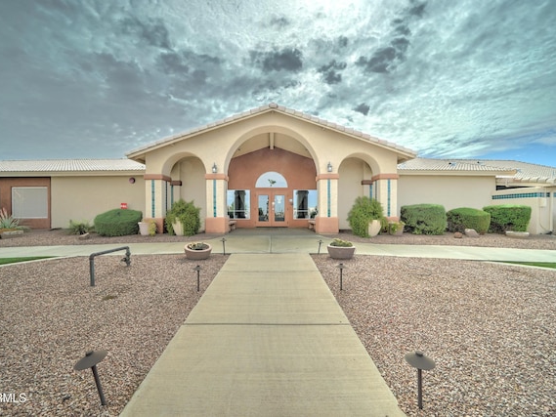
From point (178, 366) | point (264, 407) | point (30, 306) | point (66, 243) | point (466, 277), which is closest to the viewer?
point (264, 407)

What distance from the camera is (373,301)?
450 cm

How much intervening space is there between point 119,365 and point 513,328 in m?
5.33

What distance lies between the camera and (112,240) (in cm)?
1066

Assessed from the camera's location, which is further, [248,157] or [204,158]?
[248,157]

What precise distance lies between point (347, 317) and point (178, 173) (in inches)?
514

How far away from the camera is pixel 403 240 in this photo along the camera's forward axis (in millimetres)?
10879

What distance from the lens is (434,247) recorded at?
9555 mm

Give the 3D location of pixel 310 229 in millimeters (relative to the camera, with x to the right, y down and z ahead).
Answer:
(1875, 1262, 14412)

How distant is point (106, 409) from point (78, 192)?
56.9 ft

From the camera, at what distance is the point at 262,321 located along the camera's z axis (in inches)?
145

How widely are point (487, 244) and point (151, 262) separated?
41.2 ft

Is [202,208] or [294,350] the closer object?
[294,350]

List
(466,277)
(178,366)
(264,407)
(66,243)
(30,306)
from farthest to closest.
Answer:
(66,243) > (466,277) > (30,306) > (178,366) > (264,407)

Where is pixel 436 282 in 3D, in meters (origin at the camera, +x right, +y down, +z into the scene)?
(3.50, 1.64, 5.50)

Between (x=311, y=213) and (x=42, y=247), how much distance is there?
13.5m

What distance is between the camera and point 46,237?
37.1 ft

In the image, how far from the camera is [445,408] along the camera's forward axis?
2208 mm

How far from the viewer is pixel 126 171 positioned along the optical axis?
1437 centimetres

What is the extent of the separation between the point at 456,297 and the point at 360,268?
213cm

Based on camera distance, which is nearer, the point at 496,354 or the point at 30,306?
the point at 496,354

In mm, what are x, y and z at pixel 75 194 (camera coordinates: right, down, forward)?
(-13017, -895, 14926)

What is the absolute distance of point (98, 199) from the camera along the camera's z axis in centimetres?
1500
